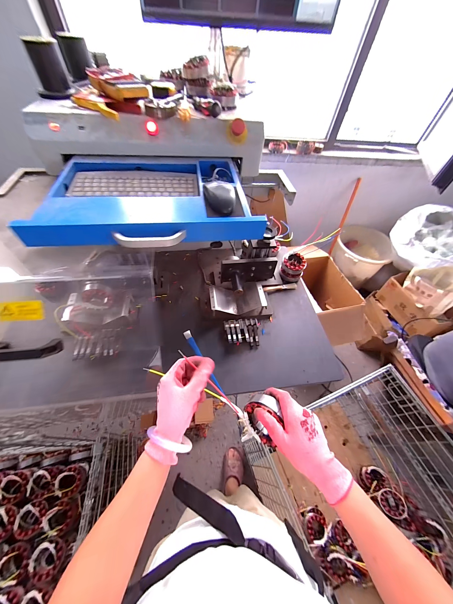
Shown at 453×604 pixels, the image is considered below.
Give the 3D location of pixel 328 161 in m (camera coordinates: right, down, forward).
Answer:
(0.622, -0.861, 1.302)

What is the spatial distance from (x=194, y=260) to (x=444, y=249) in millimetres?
1415

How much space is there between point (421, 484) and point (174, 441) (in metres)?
1.140

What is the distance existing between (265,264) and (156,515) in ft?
4.048

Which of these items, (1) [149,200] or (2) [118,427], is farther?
(2) [118,427]

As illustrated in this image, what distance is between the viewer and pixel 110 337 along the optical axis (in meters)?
0.624

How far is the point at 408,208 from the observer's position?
1.430m

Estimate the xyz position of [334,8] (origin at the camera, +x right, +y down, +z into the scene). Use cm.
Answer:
(26.3, -71.2, 51.7)

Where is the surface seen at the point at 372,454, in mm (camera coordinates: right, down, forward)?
(712, 746, 1039)

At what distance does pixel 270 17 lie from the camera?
55.0 cm

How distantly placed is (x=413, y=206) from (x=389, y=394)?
1266mm

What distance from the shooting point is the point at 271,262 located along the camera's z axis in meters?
0.735

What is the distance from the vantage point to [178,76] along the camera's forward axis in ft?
2.227

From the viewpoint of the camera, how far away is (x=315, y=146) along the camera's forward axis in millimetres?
1247

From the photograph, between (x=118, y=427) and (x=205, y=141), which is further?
(x=118, y=427)

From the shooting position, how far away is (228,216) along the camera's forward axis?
17.62 inches

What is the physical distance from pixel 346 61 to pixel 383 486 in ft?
6.598

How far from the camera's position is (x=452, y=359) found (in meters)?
0.809

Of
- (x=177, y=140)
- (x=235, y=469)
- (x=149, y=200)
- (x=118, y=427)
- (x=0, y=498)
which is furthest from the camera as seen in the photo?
(x=118, y=427)

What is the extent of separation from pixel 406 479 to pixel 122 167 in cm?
154.3

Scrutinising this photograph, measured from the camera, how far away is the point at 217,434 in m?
1.205

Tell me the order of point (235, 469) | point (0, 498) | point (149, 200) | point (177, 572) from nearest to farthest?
point (177, 572), point (149, 200), point (0, 498), point (235, 469)

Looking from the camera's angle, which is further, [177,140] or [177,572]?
[177,140]
